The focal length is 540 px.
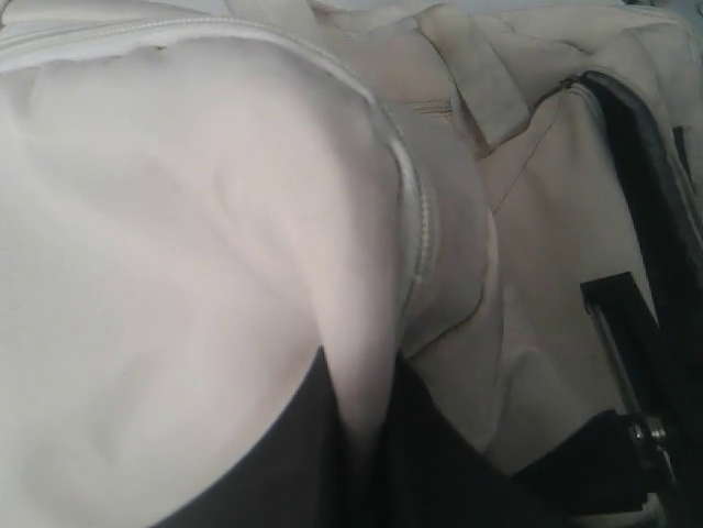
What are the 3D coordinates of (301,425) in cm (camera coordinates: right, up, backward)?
(-0.7, -2.8, -8.2)

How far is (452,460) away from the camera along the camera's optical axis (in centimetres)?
7.3

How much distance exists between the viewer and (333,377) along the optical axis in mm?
97

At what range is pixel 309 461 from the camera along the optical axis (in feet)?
0.240

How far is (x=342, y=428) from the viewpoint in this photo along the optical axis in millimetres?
83

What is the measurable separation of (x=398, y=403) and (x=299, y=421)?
17mm

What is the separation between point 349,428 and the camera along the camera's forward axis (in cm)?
8.4

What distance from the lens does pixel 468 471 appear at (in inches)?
2.79

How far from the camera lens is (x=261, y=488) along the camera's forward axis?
67 mm

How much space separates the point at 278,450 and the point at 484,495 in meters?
0.028

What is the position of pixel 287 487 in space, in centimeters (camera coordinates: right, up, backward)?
(-0.8, -3.1, -6.7)

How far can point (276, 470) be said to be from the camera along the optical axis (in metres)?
0.071

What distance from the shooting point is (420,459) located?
74 millimetres

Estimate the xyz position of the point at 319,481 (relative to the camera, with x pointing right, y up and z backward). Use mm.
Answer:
(-4, -30, -68)
